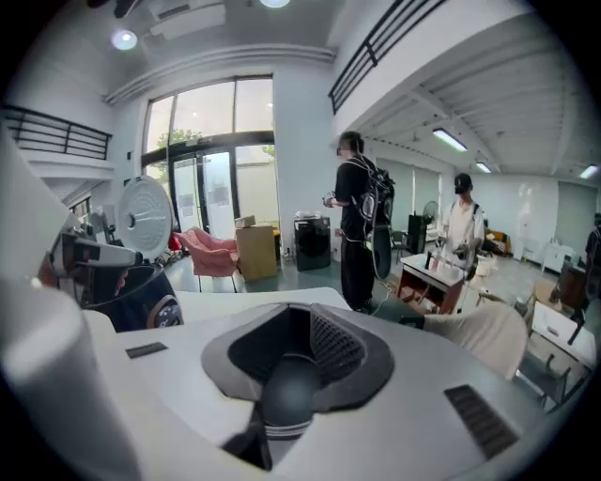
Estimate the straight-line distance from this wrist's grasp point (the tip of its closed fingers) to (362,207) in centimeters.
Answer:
111.3

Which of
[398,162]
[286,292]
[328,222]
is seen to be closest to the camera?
[286,292]

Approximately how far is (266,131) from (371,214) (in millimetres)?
3068

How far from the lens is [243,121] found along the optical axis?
2.62 m

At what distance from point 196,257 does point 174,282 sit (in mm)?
1043

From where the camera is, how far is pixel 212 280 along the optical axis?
1999mm

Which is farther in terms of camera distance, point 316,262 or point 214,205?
point 214,205

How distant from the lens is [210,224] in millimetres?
2995

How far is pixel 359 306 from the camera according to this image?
1276 mm

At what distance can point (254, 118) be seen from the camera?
8.691ft

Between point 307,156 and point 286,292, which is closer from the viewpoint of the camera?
point 286,292

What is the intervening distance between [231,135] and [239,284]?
310.5 centimetres

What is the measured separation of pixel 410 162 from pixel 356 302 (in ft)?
14.29

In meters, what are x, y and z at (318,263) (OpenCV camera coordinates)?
(0.292, 0.478, 2.353)

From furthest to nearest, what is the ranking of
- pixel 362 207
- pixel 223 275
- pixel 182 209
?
1. pixel 182 209
2. pixel 223 275
3. pixel 362 207

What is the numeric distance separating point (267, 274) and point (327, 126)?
10.829 feet

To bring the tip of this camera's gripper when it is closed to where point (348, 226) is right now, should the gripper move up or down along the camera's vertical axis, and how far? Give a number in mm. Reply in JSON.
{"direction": "up", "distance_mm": 121}

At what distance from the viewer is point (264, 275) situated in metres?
2.12

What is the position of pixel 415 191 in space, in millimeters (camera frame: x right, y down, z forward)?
(3479, -1340, 3557)

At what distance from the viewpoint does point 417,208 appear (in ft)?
12.03

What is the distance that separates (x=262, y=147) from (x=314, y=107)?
4.941ft

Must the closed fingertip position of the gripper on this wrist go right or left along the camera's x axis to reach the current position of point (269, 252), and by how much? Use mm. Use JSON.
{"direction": "left", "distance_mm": 474}

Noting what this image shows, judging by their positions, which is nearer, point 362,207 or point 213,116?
point 362,207

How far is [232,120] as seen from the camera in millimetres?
2551

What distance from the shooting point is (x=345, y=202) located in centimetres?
110.2

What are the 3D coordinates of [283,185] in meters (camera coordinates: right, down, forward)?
(-0.383, -1.038, 2.871)

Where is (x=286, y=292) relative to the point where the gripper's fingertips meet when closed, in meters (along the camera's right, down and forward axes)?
(-0.054, 0.188, 0.463)
